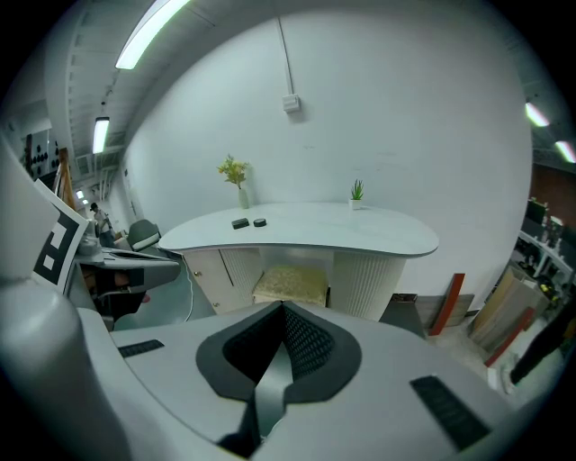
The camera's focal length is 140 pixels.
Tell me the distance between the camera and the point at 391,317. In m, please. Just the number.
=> 0.702
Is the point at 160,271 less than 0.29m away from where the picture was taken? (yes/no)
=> Yes.
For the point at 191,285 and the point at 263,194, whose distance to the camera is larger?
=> point at 191,285
